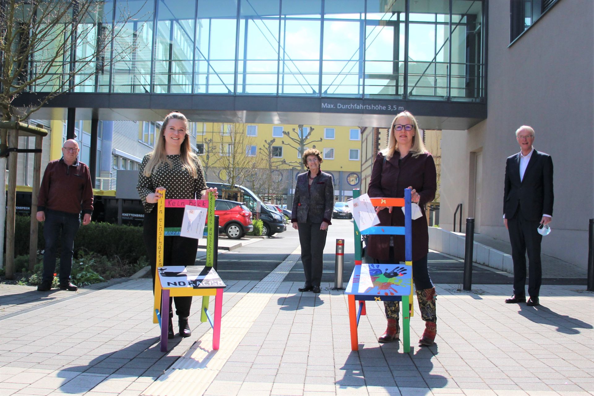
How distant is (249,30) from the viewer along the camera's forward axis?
1622cm

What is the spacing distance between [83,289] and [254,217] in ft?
57.6

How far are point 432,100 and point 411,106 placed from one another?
2.83 ft

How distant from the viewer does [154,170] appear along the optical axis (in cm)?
451

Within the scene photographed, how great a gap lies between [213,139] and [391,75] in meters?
26.9

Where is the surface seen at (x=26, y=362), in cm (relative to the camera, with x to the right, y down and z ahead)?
(-190, 116, 376)

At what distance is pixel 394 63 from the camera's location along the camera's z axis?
52.9 feet

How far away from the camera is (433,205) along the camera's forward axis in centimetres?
2831

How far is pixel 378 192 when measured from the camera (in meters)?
4.50

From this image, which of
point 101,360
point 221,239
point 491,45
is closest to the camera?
point 101,360

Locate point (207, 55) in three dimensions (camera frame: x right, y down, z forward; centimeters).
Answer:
(-272, -433, 1620)

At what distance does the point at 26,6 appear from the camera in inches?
585

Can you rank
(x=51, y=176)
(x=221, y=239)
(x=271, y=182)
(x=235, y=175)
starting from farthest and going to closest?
(x=271, y=182) > (x=235, y=175) > (x=221, y=239) > (x=51, y=176)

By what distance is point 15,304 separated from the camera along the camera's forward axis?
228 inches

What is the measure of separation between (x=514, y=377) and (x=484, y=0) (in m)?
15.0

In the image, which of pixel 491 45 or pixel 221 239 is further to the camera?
pixel 221 239

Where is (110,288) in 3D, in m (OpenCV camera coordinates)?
(-2.49, 1.21, 7.14)

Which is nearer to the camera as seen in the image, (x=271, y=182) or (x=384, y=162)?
(x=384, y=162)

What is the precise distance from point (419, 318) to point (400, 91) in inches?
457

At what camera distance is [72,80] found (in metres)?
15.9

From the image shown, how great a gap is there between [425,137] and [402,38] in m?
20.5

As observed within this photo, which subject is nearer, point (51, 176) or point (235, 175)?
point (51, 176)

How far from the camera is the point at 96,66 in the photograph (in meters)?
13.6
